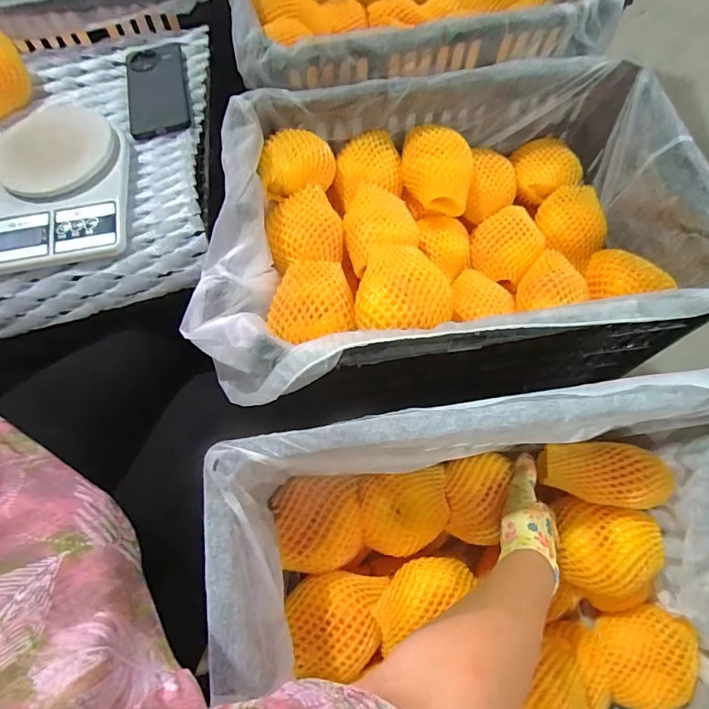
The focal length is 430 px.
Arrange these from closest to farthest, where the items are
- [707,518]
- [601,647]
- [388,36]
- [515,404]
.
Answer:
1. [515,404]
2. [707,518]
3. [601,647]
4. [388,36]

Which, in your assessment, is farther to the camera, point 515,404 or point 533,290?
point 533,290

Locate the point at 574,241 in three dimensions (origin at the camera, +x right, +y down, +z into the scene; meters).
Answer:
(0.272, -0.140, 0.532)

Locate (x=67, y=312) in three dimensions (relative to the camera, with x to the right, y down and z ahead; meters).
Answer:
(-0.319, -0.047, 0.477)

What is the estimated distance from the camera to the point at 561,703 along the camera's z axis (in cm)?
39.9

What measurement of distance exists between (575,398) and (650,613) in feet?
1.039

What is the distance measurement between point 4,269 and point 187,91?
317mm

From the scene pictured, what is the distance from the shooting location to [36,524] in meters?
0.253

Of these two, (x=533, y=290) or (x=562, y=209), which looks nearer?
(x=533, y=290)

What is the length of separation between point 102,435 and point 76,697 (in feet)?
1.278

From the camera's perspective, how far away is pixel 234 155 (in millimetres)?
450

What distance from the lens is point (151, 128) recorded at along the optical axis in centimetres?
54.4

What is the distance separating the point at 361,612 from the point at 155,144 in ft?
1.926

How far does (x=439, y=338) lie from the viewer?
379 mm

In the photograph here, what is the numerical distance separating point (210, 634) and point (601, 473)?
1.291 ft

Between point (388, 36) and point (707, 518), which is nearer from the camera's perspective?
point (707, 518)

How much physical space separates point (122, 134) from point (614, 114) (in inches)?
25.20

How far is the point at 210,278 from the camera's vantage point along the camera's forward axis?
1.379 feet

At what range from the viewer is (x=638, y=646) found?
18.21 inches

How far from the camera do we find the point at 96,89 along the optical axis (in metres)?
0.586

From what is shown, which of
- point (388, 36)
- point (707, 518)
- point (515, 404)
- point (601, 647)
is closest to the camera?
point (515, 404)

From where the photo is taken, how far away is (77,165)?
0.495 m

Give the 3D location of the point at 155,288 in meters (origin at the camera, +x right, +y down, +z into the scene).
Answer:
(-0.220, -0.073, 0.476)
